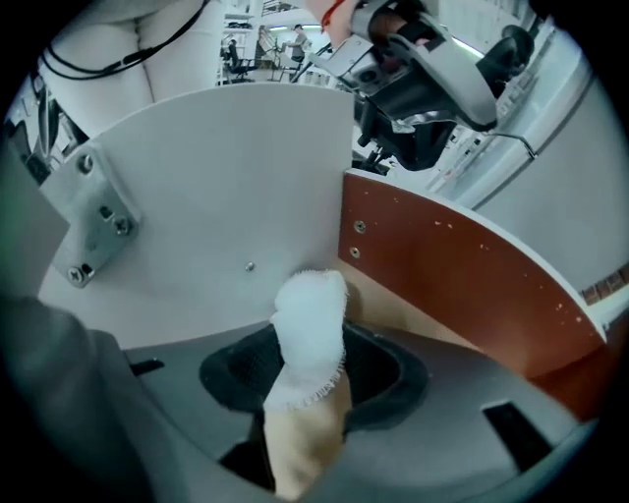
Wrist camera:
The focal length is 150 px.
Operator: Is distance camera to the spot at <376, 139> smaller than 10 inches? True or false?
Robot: False.
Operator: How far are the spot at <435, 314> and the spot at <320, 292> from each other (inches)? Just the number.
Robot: 4.2
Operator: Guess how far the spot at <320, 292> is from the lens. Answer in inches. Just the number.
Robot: 3.9
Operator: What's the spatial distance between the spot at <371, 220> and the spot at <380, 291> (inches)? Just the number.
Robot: 2.9
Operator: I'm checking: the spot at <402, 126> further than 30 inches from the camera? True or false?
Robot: False.
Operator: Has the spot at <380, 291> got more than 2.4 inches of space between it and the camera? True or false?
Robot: True.
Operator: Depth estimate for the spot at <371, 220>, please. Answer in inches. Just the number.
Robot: 4.4
